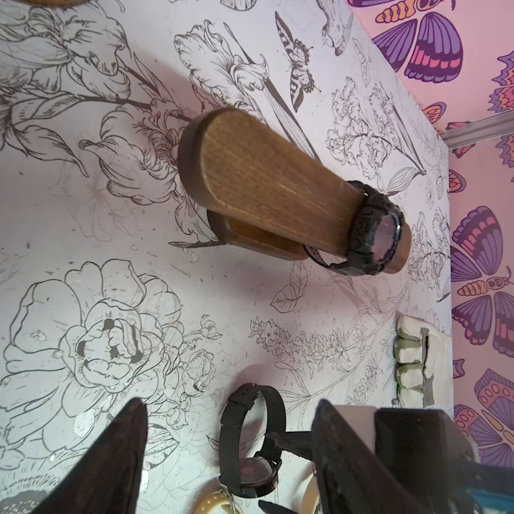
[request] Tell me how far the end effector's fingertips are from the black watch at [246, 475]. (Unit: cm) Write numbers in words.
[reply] Sixteen centimetres.
